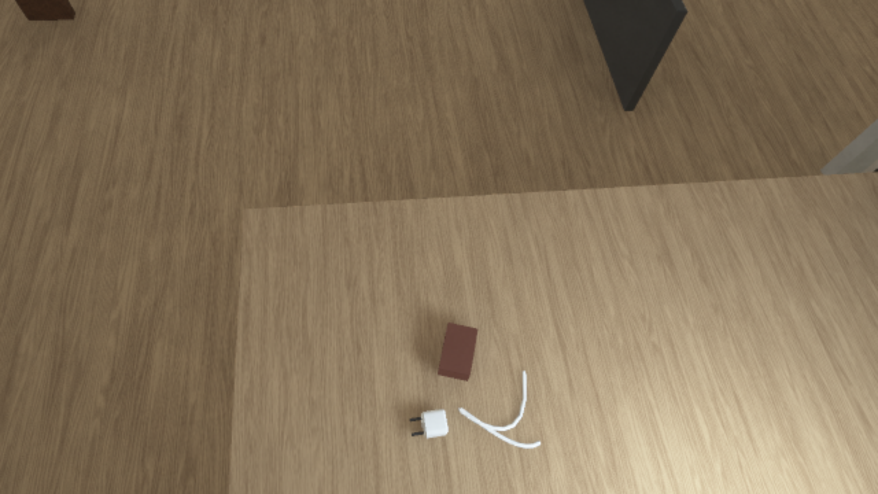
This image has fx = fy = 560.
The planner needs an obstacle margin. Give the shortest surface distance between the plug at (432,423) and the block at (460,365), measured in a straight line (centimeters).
5.0 centimeters.
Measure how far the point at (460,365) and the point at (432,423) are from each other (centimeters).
8.6 centimeters.
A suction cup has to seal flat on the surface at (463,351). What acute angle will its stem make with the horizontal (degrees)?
90 degrees.
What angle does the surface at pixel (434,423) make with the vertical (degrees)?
89 degrees.
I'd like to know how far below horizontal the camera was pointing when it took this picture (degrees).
61 degrees.
